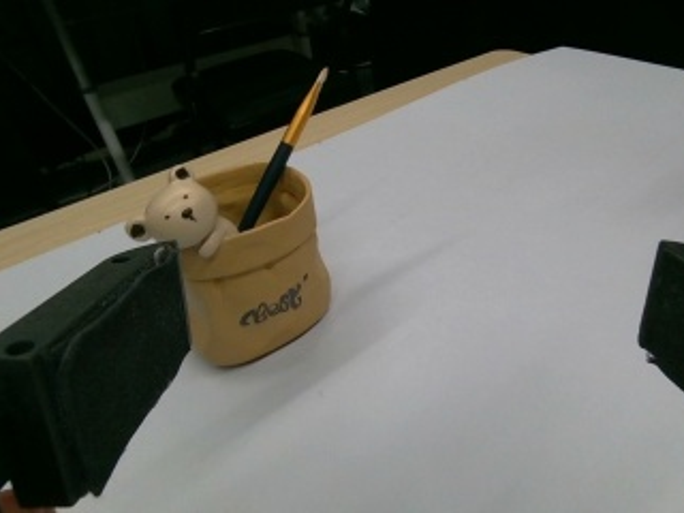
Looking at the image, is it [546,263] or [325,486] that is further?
[546,263]

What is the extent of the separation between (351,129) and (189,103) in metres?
0.867

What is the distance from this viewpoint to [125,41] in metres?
1.465

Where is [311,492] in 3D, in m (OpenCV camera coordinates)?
(-0.012, 0.098, 0.192)

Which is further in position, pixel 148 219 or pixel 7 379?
pixel 148 219

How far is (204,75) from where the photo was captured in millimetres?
1303

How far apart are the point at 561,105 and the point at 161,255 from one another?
47.2 centimetres

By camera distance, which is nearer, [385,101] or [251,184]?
[251,184]

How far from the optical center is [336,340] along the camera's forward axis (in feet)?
0.831

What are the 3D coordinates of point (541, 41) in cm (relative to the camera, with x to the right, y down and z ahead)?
(48.9, -52.5, 109.1)

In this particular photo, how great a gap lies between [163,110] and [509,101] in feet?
4.587

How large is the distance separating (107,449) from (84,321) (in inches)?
0.73

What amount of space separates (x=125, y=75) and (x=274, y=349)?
5.065 ft

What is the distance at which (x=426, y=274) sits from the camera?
285 mm

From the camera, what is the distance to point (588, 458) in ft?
0.610

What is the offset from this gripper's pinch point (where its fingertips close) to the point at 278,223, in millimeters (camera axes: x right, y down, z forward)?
(-47, -17, 101)

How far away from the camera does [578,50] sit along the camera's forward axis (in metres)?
0.576

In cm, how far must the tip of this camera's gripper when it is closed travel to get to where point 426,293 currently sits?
16.6

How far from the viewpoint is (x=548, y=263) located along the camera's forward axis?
279 mm

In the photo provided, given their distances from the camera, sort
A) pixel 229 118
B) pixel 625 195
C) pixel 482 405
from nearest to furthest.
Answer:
pixel 482 405 < pixel 625 195 < pixel 229 118

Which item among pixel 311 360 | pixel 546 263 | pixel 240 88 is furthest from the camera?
pixel 240 88

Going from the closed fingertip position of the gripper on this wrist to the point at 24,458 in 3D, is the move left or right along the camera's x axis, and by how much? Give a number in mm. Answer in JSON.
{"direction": "left", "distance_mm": 60}

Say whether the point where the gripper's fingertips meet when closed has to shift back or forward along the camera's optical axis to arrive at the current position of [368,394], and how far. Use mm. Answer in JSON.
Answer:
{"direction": "forward", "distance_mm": 114}

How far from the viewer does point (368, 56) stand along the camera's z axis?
1.622 metres

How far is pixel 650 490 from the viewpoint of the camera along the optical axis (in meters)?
0.173

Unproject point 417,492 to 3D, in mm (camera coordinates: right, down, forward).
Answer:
(31, 96, 186)
